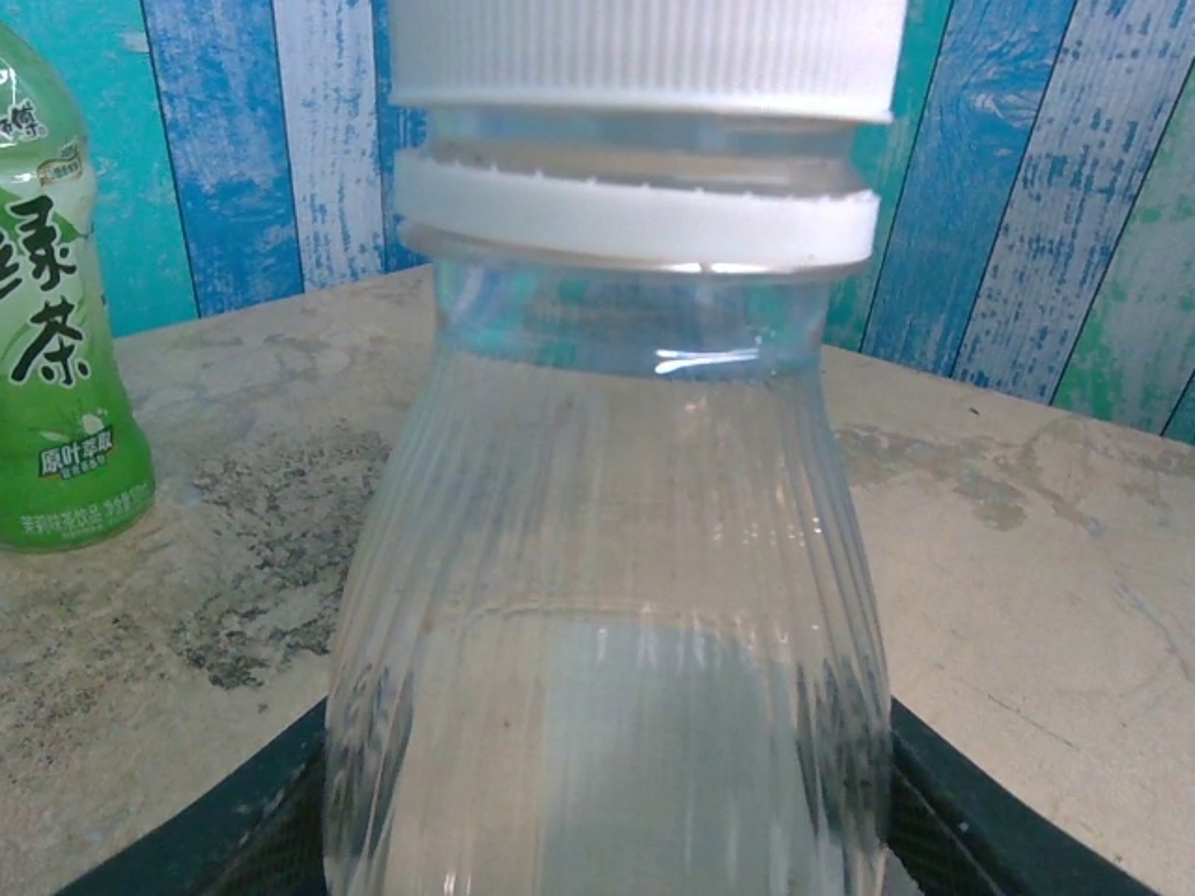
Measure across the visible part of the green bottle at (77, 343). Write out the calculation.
Actual size ≈ 16.6 cm
Edges: (77, 109), (77, 546)
Size in the image = 546 - 109 = 437 px
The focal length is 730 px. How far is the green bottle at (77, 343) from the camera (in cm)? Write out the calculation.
Depth = focal length * actual size / size in the image = 730 * 16.6 / 437 = 27.7 cm
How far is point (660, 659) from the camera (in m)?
0.07
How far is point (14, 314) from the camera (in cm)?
25.1
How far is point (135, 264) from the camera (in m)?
0.50
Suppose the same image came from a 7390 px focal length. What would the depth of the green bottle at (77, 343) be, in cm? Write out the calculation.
Depth = focal length * actual size / size in the image = 7390 * 16.6 / 437 = 280.7 cm
